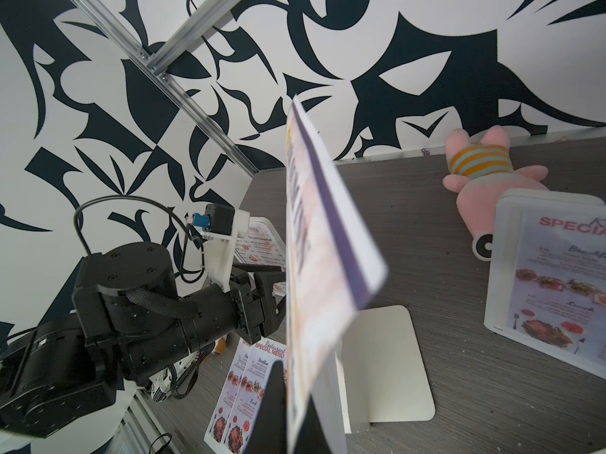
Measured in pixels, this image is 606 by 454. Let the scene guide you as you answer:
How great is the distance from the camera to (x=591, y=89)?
1.264ft

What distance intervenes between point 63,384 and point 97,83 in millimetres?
660

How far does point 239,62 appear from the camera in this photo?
1.892 feet

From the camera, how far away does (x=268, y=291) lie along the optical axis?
28.2 centimetres

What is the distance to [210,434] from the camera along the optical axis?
0.508 meters

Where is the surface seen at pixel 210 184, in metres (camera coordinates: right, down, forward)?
(-0.309, -0.131, 0.836)

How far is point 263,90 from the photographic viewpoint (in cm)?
62.2

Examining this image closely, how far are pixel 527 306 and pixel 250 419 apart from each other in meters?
0.474

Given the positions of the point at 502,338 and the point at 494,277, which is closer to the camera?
the point at 494,277

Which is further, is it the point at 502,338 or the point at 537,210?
the point at 502,338

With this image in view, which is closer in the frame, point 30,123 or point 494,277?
point 494,277

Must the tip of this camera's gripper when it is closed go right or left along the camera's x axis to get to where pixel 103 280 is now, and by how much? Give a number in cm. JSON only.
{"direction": "left", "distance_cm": 15.4}

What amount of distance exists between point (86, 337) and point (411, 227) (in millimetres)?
482

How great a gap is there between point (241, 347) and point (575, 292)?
0.548 meters

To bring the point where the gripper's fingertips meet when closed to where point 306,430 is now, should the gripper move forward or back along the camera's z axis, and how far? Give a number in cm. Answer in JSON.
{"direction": "back", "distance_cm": 3.3}

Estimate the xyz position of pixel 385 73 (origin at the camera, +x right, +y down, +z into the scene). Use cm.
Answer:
(15.2, -26.6, 47.9)

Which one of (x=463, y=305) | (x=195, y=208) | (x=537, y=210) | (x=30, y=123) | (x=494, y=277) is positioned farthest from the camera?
(x=195, y=208)

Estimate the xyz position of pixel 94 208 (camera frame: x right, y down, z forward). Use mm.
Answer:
(-507, -43, 603)

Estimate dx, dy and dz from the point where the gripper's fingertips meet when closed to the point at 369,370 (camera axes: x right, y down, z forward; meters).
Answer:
(0.106, 0.162, 0.310)

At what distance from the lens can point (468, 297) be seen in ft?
1.254

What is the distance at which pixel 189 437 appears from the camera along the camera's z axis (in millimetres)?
532

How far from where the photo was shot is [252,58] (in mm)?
556

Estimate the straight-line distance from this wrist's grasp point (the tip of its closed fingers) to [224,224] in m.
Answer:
0.215

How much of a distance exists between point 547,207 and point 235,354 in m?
0.577

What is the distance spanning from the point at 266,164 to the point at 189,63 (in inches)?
13.55

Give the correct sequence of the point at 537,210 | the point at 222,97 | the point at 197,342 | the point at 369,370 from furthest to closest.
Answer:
the point at 222,97 → the point at 369,370 → the point at 197,342 → the point at 537,210

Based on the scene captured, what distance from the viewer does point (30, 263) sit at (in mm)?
522
